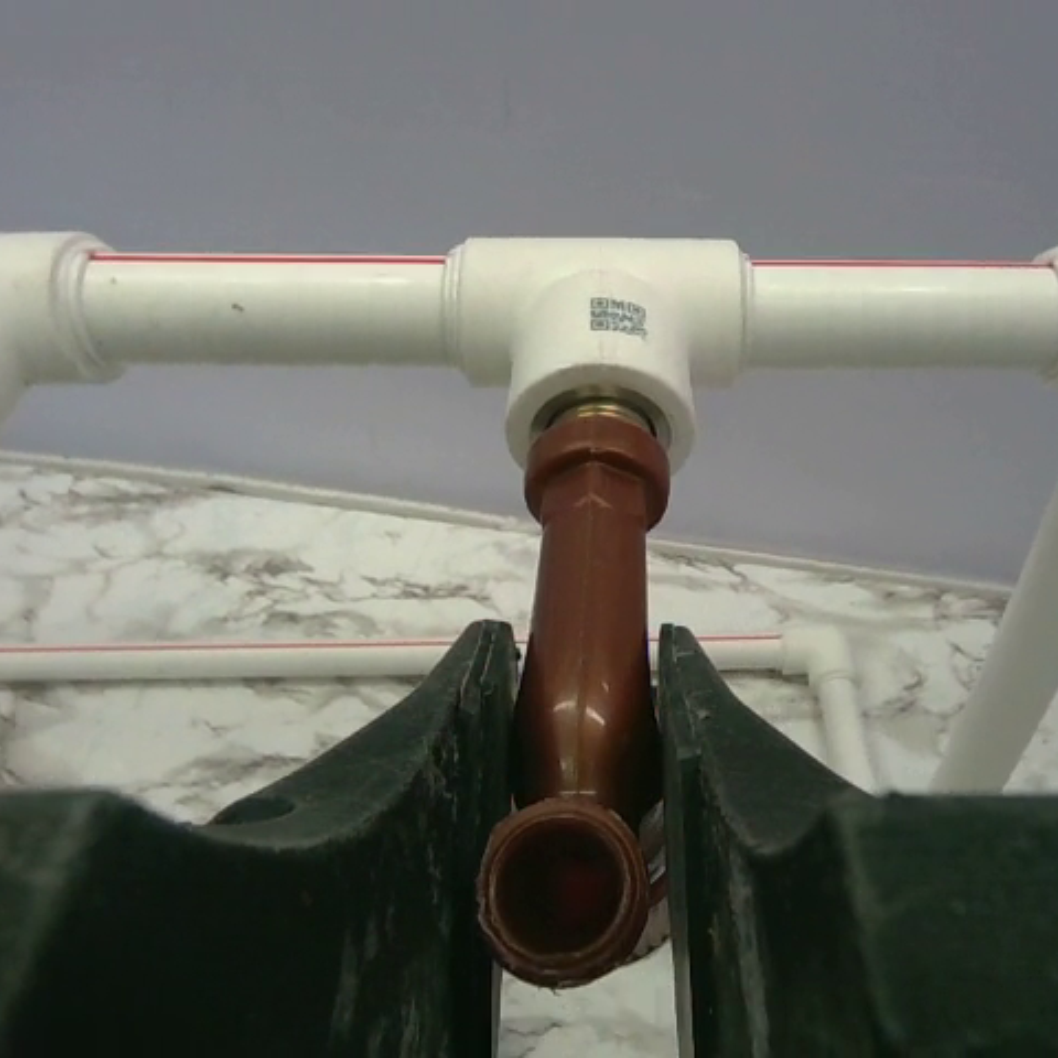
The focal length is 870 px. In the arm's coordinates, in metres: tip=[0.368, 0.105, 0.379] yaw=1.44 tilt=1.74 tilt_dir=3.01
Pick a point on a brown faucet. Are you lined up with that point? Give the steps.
Brown faucet: pixel (563, 882)
Spot straight below the gripper: (587, 648)
Error right in the picture ≈ -0.001 m
Error up in the picture ≈ -0.047 m
Picture right, in the arm's axes = (cos(yaw), sin(yaw)) = (cos(1.44), sin(1.44)) = (0.130, 0.991)
Picture up, in the arm's axes = (-sin(yaw), cos(yaw)) = (-0.991, 0.130)
Move = error right × picture right + error up × picture up = -0.001 × (0.130, 0.991) + (-0.047) × (-0.991, 0.130) = (0.046, -0.007) m
Goal = tip + move = (0.368, 0.105) + (0.046, -0.007) = (0.414, 0.098) m
Length of the move = √(0.046² + (-0.007)²) = 0.047 m
Lined up (within 0.02 m)? 0.047 ≥ 0.02, so no
